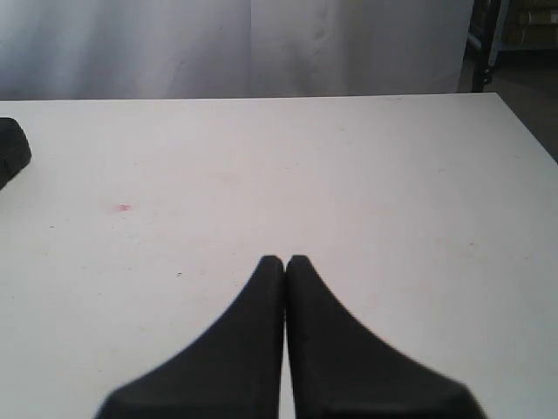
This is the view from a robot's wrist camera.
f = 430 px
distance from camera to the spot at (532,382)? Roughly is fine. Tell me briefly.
It's 28cm away.
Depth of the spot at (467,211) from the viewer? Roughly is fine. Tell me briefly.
That's 43cm.
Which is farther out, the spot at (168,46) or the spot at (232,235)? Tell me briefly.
The spot at (168,46), it's more distant.
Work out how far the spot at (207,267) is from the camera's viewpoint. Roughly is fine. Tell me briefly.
38cm or so.
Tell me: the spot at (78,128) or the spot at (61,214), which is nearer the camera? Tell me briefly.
The spot at (61,214) is nearer.
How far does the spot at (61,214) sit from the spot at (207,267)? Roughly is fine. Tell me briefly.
I get 18cm.
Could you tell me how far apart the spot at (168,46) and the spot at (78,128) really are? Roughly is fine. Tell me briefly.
Looks like 26cm.
